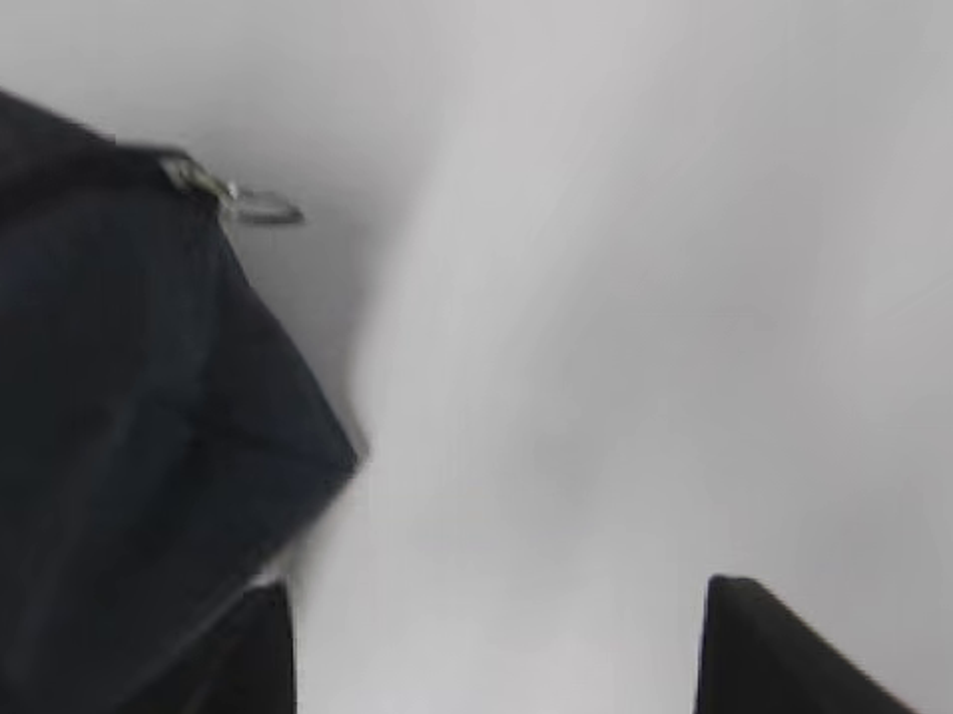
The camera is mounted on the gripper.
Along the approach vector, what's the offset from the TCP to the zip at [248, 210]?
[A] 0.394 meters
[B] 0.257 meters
[B] 0.257 meters
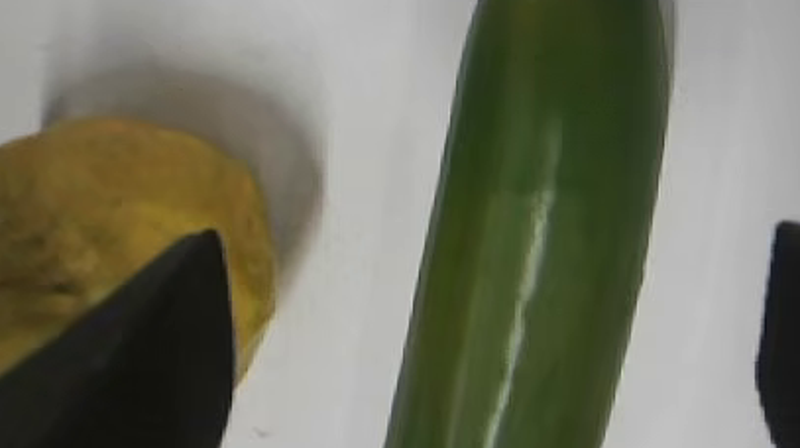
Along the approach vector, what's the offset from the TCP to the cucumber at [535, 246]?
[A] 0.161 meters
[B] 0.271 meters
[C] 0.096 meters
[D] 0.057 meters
[D] 0.057 meters
